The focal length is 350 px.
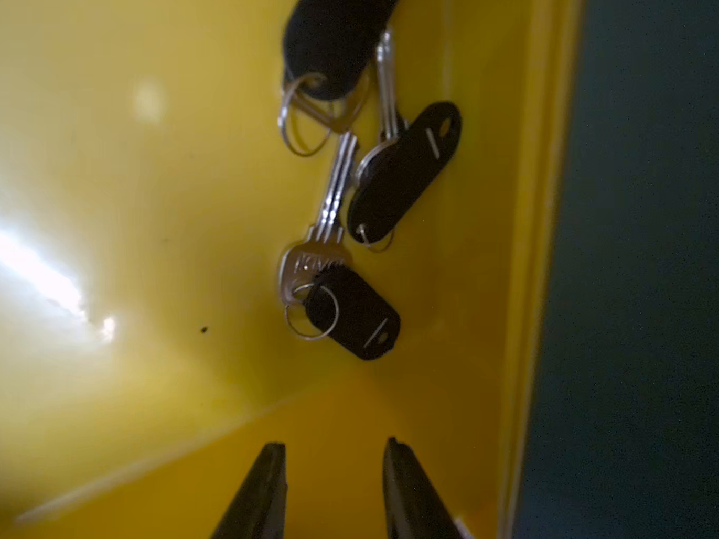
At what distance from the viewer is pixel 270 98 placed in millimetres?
89

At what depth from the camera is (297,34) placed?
85mm

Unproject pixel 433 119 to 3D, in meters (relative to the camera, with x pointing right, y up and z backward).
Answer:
(0.023, 0.044, -0.112)

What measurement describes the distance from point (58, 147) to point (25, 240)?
0.070 feet

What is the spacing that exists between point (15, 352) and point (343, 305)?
8.9 cm

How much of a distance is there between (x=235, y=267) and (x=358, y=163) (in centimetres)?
4.7

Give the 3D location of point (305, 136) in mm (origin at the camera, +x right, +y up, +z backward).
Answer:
(-16, 35, -97)

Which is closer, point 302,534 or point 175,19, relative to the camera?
point 175,19

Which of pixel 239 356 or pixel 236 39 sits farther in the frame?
pixel 239 356

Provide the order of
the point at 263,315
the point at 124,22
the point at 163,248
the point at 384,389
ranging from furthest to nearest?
the point at 384,389 → the point at 263,315 → the point at 163,248 → the point at 124,22

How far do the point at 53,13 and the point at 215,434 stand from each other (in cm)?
11.5

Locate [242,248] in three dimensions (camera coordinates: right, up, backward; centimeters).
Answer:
(-3.4, 0.6, -10.1)

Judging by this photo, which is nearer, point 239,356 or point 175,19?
point 175,19

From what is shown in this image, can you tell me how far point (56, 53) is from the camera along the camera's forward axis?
65mm

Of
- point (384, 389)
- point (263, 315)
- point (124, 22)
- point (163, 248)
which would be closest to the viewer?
point (124, 22)

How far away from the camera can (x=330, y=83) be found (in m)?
0.09

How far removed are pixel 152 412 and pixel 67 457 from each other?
0.95 inches

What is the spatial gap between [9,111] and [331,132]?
7.2cm

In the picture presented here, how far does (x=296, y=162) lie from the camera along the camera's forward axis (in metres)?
0.10

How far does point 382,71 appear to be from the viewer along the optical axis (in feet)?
0.33

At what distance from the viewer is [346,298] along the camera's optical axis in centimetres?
12.1

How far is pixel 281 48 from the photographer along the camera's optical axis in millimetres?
86

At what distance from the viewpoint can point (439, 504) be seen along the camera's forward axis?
7.3cm
